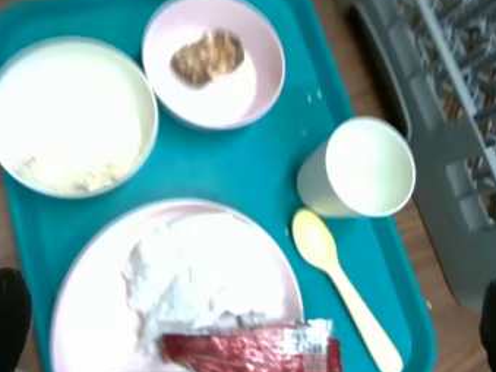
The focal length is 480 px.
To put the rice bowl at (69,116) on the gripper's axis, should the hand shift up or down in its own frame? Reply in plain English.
It's down in the gripper's frame.

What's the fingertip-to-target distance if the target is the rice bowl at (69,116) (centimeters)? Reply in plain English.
About 32.7cm from the rice bowl.

